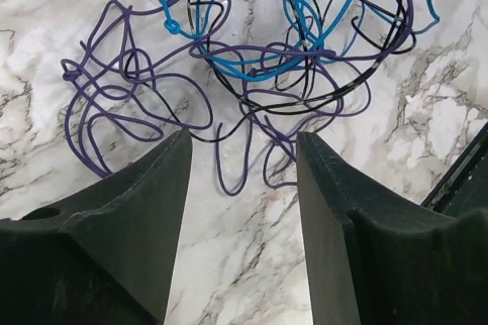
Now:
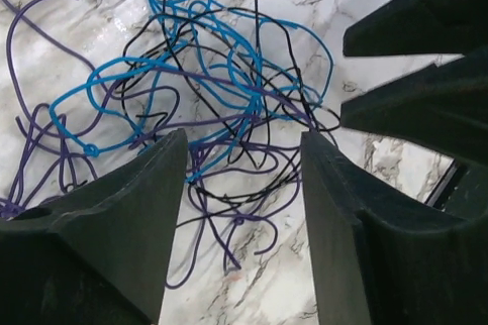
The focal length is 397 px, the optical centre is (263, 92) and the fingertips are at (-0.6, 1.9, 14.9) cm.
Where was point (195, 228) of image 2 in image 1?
[246, 130]
